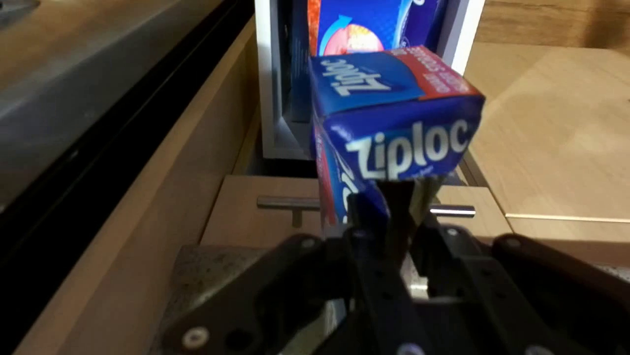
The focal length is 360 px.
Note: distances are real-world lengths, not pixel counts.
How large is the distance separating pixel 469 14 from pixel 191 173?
1.096ft

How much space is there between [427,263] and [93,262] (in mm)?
172

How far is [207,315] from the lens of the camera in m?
0.088

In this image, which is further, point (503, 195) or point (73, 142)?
point (503, 195)

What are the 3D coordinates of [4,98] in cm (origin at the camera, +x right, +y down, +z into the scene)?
(-16.2, -4.1, 18.7)

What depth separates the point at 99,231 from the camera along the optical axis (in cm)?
21.5

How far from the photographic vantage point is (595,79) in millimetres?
735

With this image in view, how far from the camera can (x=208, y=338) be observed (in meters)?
0.081

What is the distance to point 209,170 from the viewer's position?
1.174 ft

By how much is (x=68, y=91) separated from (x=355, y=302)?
0.227 meters

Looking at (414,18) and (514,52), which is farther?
(514,52)

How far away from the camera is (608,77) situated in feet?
2.460

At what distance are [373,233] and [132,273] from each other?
0.531 ft

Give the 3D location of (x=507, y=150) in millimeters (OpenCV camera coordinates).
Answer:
(258, -39, 492)

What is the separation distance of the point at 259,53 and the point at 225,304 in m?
0.378

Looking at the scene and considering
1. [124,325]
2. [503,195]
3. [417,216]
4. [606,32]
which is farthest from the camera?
[606,32]

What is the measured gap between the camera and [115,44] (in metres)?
0.274

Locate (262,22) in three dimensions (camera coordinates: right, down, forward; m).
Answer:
(-0.062, -0.175, 0.405)

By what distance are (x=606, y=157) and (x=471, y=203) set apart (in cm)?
24.6

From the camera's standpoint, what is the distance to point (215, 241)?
334mm

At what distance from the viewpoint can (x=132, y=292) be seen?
8.54 inches

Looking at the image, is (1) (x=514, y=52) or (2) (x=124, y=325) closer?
(2) (x=124, y=325)

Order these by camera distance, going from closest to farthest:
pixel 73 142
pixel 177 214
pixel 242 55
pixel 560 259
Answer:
1. pixel 560 259
2. pixel 73 142
3. pixel 177 214
4. pixel 242 55
